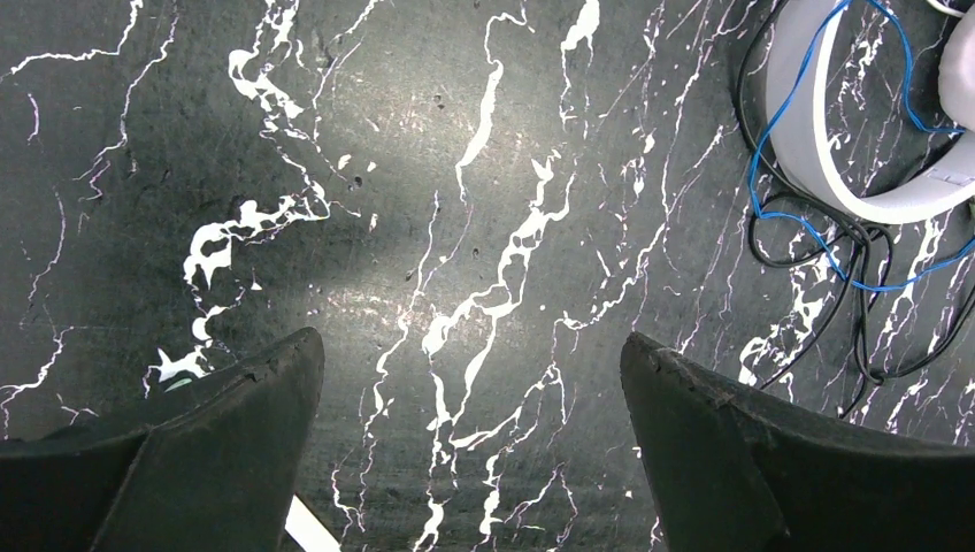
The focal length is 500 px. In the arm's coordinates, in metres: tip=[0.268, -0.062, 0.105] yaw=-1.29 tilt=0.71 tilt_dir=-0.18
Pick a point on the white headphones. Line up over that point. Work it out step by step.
White headphones: pixel (939, 189)
Where the gripper would land: (404, 272)
Error right in the image: about 0.333 m
Error up in the image: about 0.032 m
Image right, in the arm's axes = (cos(yaw), sin(yaw)) = (cos(-1.29), sin(-1.29)) = (0.277, -0.961)
Image up, in the arm's axes = (-sin(yaw), cos(yaw)) = (0.961, 0.277)
Move = error right * image right + error up * image up = 0.333 * (0.277, -0.961) + 0.032 * (0.961, 0.277) = (0.123, -0.311) m
Target = tip + move = (0.268, -0.062) + (0.123, -0.311) = (0.391, -0.373) m
Distance to move = sqrt(0.123^2 + (-0.311)^2) = 0.334 m
Lined up to begin with (within 0.02 m)? 0.334 >= 0.02, so no
